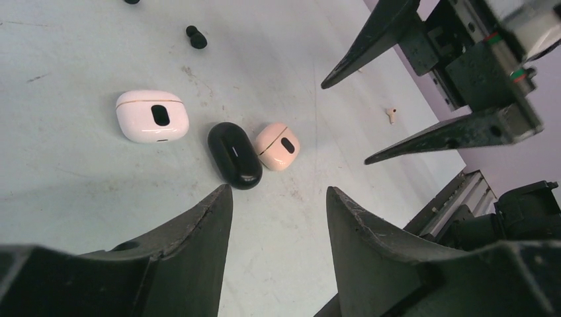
[request] am i left of the tiny pale earbud located at (390,111)
(Y/N)
[reply] Y
[request] Estimate how much forward motion is left before the fingertips draw level with the tiny pale earbud located at (390,111). Answer in cm. Tell me briefly.
[reply] 31.8cm forward.
